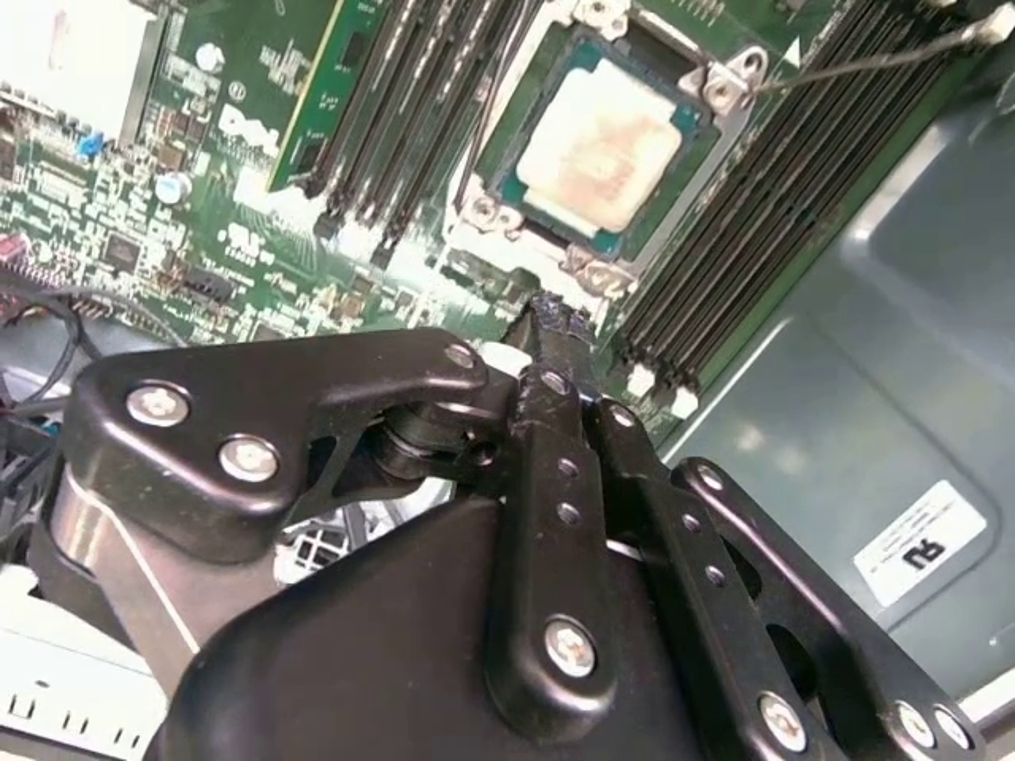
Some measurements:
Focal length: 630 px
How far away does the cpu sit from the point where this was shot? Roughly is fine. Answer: 8 in.
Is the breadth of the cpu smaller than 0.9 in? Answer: No.
